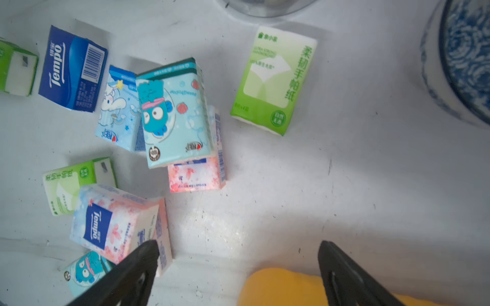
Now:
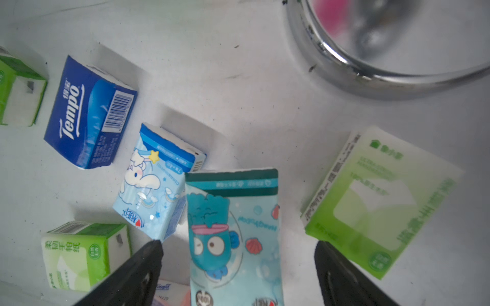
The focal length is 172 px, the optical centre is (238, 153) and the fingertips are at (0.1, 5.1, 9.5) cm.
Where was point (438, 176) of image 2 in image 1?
[299, 46]
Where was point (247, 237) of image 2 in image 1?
[177, 103]
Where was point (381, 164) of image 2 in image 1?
[266, 47]
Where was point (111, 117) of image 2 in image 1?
[88, 67]
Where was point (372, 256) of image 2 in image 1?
[272, 115]
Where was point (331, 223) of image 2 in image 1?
[243, 99]
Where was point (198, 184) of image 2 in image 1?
[143, 76]
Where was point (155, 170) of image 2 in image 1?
[121, 94]
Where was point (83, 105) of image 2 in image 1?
[65, 58]
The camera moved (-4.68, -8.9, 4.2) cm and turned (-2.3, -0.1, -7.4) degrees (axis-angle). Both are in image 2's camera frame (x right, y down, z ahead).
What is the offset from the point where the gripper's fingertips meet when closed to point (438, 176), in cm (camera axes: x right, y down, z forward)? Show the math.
In image 1: (299, 46)
Lens distortion: small, but non-square pixels can throw off triangulation
Depth by eye ≈ 9.3 cm
Right of the camera = (x − centre x) × depth ÷ focal length = (438 − 238) × 9.3 ÷ 172 = 10.8 cm
Down from the camera = (y − centre y) × depth ÷ focal length = (176 − 153) × 9.3 ÷ 172 = 1.2 cm
From the fingertips = (right, down, depth) − fingertips = (10.8, 1.2, 9.3) − (0.1, 5.1, 9.5) = (10.7, -3.9, -0.2) cm
If I closed now, would that point be between the fingertips? no
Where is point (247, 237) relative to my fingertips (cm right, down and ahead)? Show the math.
In image 1: (177, 103)
Lens distortion: small
Without the rotation = (177, 103) rotated by (2.3, 0.1, 7.4) degrees = (184, 88)
Parallax in y = 88 − 237 = -149 px
Pixels from centre = 88 − 153 = -65 px
Depth = (focal length × move down − pixels from centre × move ahead) ÷ parallax = (172 × (-8.9) − (-65) × 4.2) ÷ (-149) = (-1530.8 − (-273)) ÷ (-149) = -1257.8 ÷ (-149) = 8.4 cm
Right of the camera ≈ 0.4 cm
Down from the camera ≈ 3.9 cm
From the fingertips = (right, down, depth) − fingertips = (0.4, 3.9, 8.4) − (0.1, 5.1, 9.5) = (0.3, -1.2, -1.1) cm
If I closed now, would that point be between the fingertips? maybe
